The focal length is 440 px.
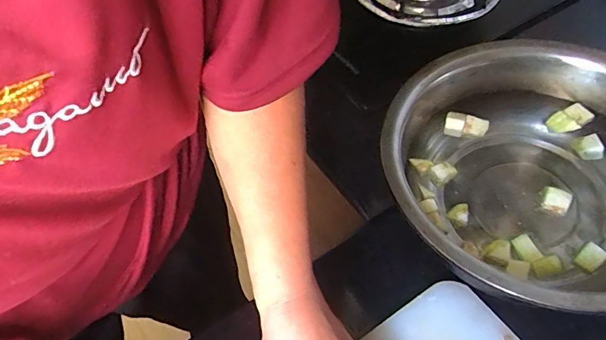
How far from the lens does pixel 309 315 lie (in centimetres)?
29.1

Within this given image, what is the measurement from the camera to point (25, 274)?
0.24 metres

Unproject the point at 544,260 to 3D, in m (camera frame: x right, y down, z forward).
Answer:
(0.202, 0.075, 0.358)

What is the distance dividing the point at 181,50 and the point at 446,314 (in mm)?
301

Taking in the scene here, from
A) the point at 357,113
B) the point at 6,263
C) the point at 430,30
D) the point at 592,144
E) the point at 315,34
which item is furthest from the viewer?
the point at 430,30

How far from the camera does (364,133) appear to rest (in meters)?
0.54

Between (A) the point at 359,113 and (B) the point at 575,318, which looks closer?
(B) the point at 575,318

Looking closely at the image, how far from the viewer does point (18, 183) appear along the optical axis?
7.51 inches

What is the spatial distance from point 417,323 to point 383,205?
0.14 metres

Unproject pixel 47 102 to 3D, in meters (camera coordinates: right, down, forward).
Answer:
(-0.093, -0.024, 0.169)

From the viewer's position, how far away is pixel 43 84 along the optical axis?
163 millimetres

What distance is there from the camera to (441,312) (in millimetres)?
379

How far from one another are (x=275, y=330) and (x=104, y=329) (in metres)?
0.39

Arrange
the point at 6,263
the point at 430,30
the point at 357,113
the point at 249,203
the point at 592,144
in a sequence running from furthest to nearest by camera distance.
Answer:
the point at 430,30 > the point at 357,113 > the point at 592,144 > the point at 249,203 > the point at 6,263

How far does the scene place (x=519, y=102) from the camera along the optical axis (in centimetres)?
46.8

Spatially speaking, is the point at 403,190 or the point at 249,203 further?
the point at 403,190

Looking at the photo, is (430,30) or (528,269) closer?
(528,269)

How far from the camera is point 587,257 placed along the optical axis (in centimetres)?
35.7

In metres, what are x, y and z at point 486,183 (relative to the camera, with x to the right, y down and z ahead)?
(0.184, 0.014, 0.438)

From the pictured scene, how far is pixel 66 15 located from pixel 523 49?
1.368 ft

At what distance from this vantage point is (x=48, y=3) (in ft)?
0.50

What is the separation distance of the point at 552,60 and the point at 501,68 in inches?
1.93

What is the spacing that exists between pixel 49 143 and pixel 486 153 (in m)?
0.41
